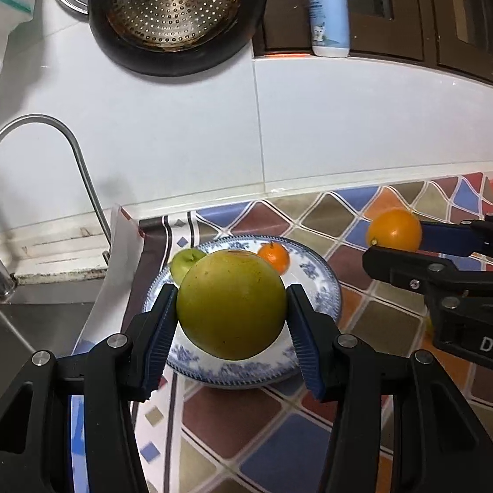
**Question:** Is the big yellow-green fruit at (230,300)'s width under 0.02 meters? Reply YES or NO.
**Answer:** NO

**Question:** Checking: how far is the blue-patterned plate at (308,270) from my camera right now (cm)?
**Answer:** 31 centimeters

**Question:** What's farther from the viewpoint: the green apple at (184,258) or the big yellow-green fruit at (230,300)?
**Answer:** the green apple

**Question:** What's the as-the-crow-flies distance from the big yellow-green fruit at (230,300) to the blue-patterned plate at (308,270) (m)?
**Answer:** 0.24 meters

